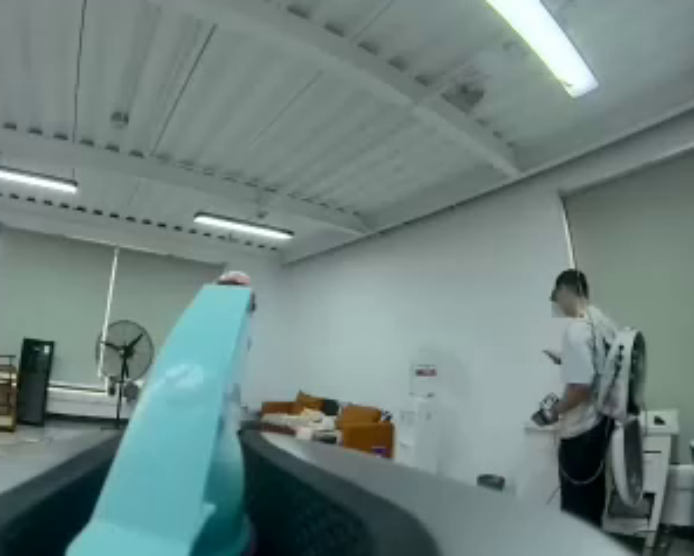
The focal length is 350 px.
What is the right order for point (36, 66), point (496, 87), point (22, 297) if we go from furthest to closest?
point (22, 297)
point (496, 87)
point (36, 66)

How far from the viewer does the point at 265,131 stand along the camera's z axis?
2.615 meters

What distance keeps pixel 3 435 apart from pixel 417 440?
392.2cm

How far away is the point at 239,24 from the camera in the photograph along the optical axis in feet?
4.633

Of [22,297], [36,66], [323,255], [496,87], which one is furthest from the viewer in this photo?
[323,255]

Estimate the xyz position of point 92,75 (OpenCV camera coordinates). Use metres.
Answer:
(-1.526, -1.358, 1.658)

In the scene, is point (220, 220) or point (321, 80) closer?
point (321, 80)

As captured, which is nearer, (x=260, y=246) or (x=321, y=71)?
(x=321, y=71)

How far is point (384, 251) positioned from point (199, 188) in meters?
2.262

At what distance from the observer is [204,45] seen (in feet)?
5.511

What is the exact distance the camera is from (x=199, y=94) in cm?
207.1

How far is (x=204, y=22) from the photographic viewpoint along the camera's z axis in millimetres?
1517

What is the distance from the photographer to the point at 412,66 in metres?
2.089

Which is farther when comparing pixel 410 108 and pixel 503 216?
pixel 503 216

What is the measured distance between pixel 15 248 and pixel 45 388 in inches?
78.48

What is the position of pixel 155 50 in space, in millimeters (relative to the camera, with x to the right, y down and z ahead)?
(-1001, -1361, 1614)

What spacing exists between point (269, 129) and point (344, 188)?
4.082 ft

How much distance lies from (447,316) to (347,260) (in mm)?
1594

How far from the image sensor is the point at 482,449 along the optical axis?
3138 mm

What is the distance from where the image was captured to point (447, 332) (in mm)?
3620

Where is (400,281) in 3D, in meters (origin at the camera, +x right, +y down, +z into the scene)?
(0.591, 0.039, 4.110)

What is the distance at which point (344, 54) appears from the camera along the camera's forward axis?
177.6cm

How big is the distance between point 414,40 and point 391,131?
0.901 metres
